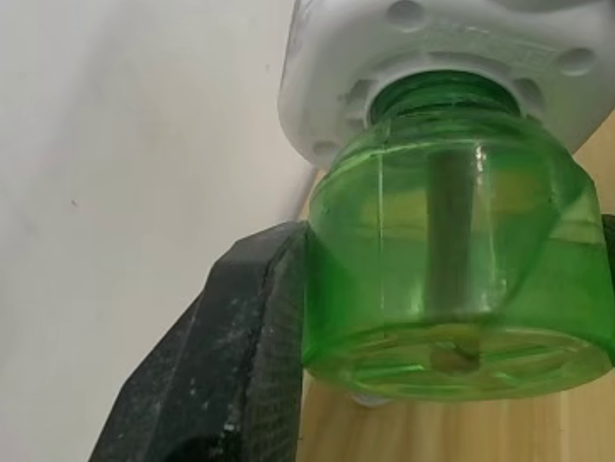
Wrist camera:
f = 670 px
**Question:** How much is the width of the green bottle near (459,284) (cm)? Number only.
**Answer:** 4.0

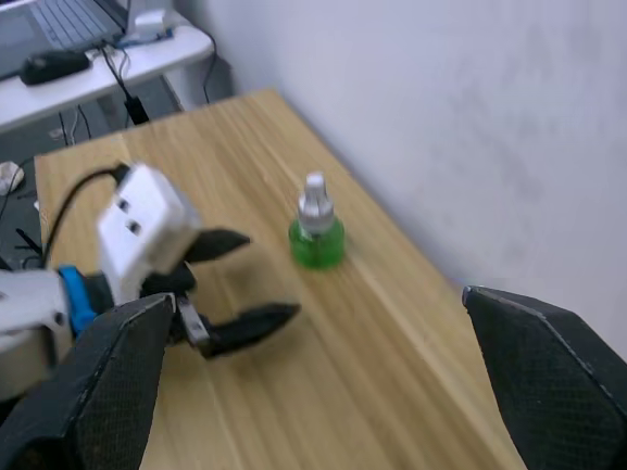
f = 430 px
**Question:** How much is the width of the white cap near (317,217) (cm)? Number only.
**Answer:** 2.4

